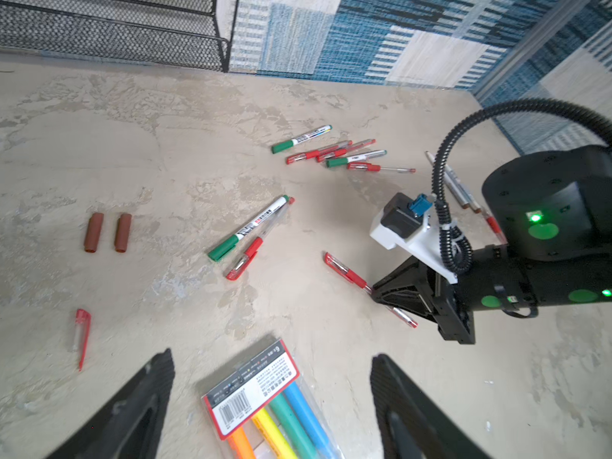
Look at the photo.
The depth of the green cap at pixel (224, 248) is 30.4 cm.
The distance separating the green cap at pixel (224, 248) and the red-capped pen at pixel (346, 272) is roughly 16.9 cm.
The red-capped pen at pixel (346, 272) lies at roughly 36.7 cm from the camera.
The depth of the spot at pixel (323, 127) is 47.2 cm.
Looking through the camera, the spot at pixel (149, 391) is about 6.8 cm away.
In this photo, of the spot at pixel (236, 252) and the spot at pixel (516, 218), the one closer to the camera is the spot at pixel (516, 218).
Of the spot at pixel (12, 218) and the spot at pixel (198, 87), the one sitting further away is the spot at pixel (198, 87).
